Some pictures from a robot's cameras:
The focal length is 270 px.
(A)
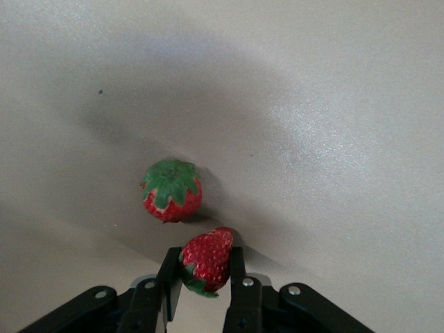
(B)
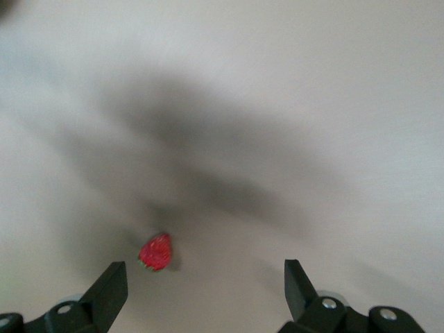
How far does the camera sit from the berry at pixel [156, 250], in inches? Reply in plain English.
It's about 10.7 inches away.

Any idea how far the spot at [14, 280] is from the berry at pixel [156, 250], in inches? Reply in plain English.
Around 10.3 inches, point to point.

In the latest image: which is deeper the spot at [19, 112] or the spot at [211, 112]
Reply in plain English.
The spot at [19, 112] is the farther one.

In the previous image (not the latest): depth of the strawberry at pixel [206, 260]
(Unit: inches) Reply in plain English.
It's roughly 5.3 inches from the lens.

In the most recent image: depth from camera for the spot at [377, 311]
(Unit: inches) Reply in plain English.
3.8 inches.

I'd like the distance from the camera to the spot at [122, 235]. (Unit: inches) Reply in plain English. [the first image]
About 6.4 inches.

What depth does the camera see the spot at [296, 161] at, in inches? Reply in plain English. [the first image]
It's about 5.8 inches away.

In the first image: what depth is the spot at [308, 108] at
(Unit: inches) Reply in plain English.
5.6 inches from the camera.

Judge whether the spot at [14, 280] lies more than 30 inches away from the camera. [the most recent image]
no

